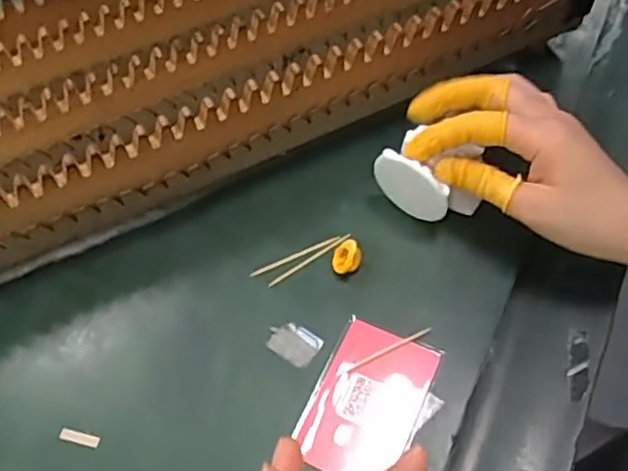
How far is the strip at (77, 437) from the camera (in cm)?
34.8
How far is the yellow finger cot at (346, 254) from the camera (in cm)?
39.3
